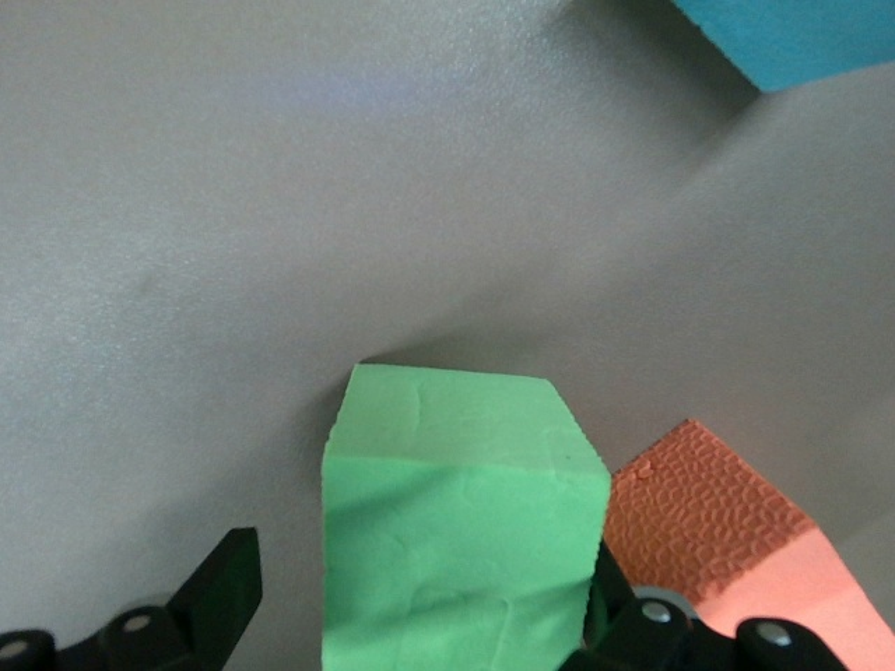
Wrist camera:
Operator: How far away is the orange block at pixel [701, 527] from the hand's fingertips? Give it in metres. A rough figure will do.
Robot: 0.08
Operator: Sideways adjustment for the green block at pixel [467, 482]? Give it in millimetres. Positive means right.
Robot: +14
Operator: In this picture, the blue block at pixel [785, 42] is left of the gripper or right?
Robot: right
